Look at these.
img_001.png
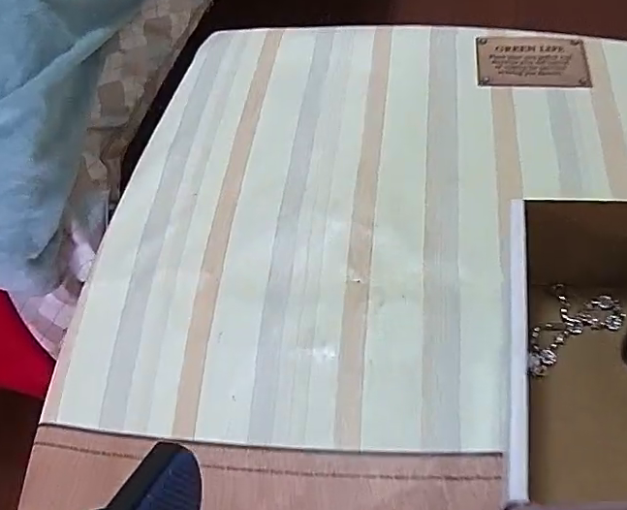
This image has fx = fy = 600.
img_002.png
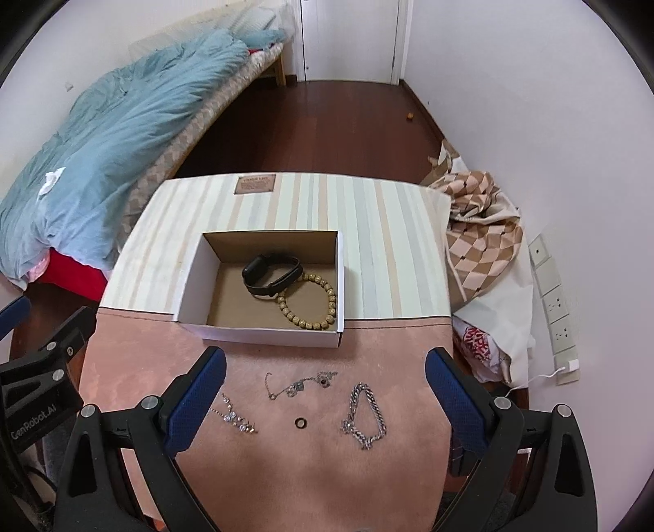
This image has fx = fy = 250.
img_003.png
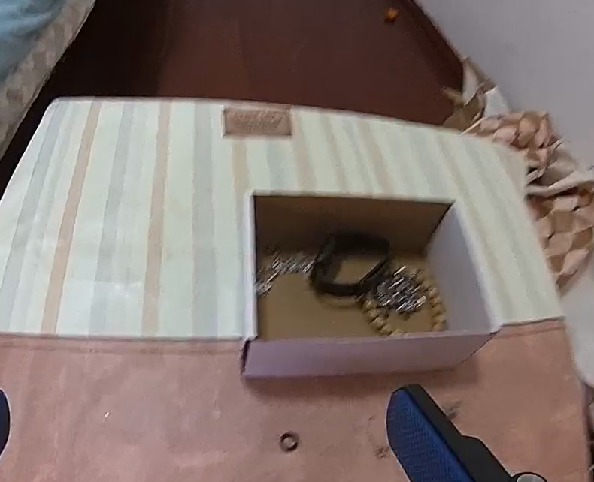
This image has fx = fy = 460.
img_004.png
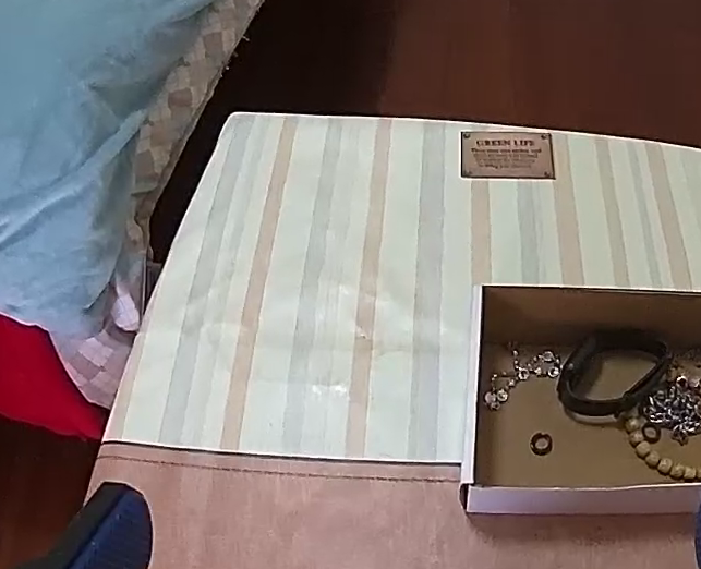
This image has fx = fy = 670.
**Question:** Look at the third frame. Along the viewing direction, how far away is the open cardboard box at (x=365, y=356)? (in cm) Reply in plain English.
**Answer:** I'd say 31.0 centimetres.

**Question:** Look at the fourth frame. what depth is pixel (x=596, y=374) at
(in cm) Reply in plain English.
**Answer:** That's 41.5 centimetres.

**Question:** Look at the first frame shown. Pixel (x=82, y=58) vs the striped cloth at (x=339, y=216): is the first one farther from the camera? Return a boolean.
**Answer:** True

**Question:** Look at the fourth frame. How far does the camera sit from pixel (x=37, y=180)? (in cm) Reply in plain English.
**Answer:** The depth is 45.3 centimetres.

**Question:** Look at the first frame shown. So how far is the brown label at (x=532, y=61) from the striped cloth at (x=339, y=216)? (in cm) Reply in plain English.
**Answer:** Close to 17.1 centimetres.

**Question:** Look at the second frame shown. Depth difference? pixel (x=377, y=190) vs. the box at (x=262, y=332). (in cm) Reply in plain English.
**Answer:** Just about 17.8 centimetres.

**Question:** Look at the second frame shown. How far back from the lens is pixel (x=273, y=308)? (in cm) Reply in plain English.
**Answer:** About 31.7 centimetres from the camera.

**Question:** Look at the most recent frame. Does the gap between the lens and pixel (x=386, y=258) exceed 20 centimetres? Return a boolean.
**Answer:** True

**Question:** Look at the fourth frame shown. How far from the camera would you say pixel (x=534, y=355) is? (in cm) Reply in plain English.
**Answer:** 42.7 centimetres from the camera.

